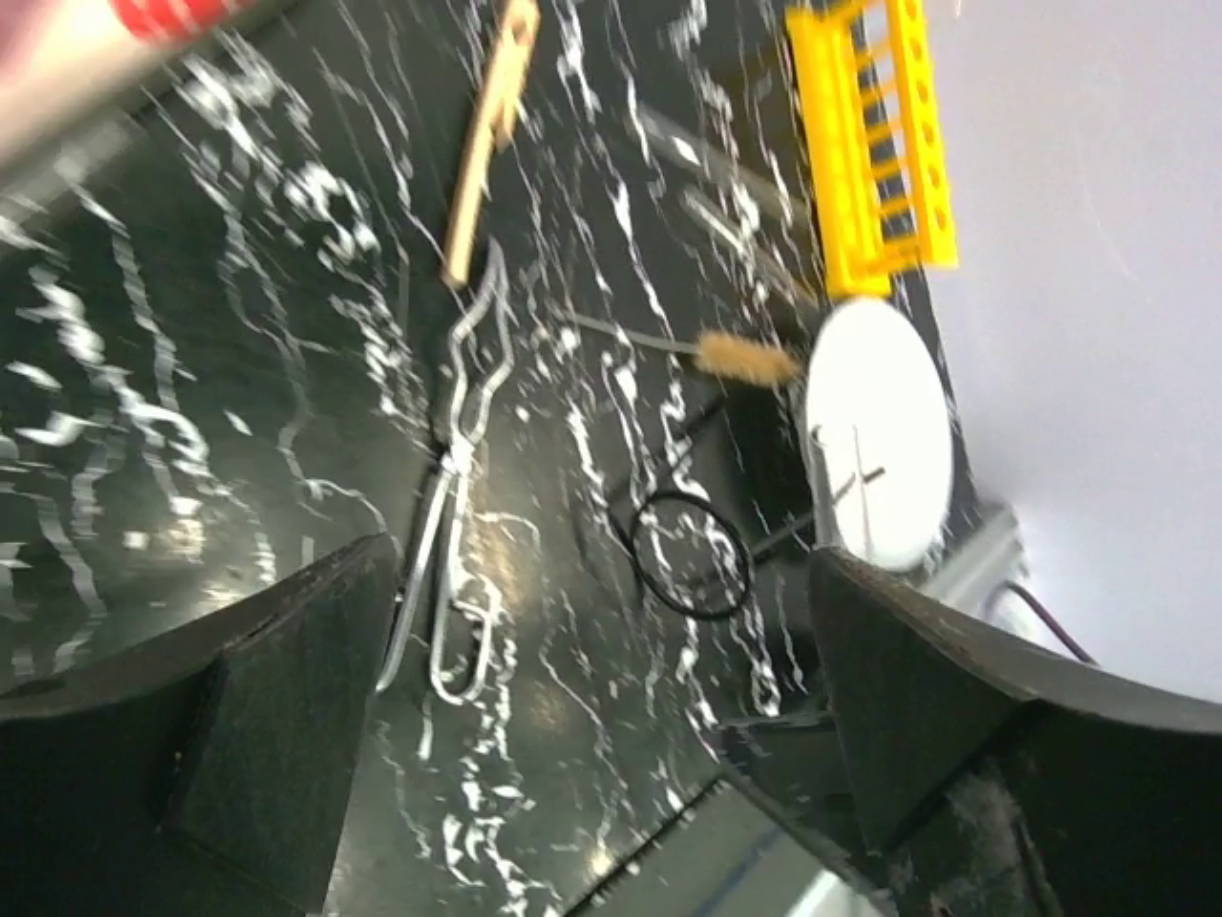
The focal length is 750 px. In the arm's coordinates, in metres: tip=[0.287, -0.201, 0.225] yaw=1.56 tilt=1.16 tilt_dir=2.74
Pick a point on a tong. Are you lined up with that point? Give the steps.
Tong: pixel (461, 430)
Spot straight below the gripper: (264, 562)
Gap right in the image ≈ 0.088 m
Gap up in the image ≈ 0.069 m
Image right, in the arm's axes = (cos(yaw), sin(yaw)) = (cos(1.56), sin(1.56)) = (0.011, 1.000)
Image up, in the arm's axes = (-sin(yaw), cos(yaw)) = (-1.000, 0.011)
Move = gap right * image right + gap up * image up = 0.088 * (0.011, 1.000) + 0.069 * (-1.000, 0.011) = (-0.068, 0.089) m
Target = tip + move = (0.287, -0.201) + (-0.068, 0.089) = (0.219, -0.112) m
Distance to move = sqrt((-0.068)^2 + 0.089^2) = 0.112 m
Lined up (within 0.02 m)? 0.112 >= 0.02, so no
